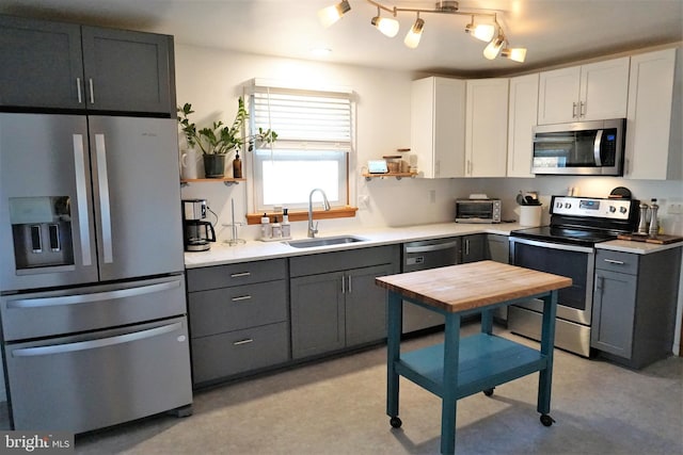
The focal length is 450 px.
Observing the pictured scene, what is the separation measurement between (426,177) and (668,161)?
1.82 metres

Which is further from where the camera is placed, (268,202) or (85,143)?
(268,202)

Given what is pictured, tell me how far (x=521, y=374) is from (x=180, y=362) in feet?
6.29

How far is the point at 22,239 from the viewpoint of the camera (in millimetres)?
2254

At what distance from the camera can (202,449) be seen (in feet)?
7.73

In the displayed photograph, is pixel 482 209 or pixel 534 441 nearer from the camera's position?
pixel 534 441

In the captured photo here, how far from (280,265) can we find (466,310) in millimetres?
1421

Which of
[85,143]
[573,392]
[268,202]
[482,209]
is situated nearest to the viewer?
[85,143]

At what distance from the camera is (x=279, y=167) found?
3.72 metres

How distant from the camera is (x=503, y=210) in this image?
4695mm

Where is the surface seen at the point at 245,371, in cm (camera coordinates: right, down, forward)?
(-64, 97, 305)

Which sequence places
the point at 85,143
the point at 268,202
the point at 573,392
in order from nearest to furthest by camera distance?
the point at 85,143 < the point at 573,392 < the point at 268,202

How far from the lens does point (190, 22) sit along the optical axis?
2754mm

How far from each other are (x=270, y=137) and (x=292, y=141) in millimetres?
224

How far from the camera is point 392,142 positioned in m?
4.26

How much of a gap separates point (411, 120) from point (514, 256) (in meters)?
1.58

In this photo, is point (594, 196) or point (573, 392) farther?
point (594, 196)

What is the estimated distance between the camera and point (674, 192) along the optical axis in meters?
3.41

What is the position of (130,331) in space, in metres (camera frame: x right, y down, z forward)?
(-1.14, 0.57, 2.46)

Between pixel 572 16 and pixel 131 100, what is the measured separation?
264cm

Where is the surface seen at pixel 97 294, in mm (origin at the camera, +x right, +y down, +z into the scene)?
(-1271, 350, 2355)

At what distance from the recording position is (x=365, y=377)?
3.14m

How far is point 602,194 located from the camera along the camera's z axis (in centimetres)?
381
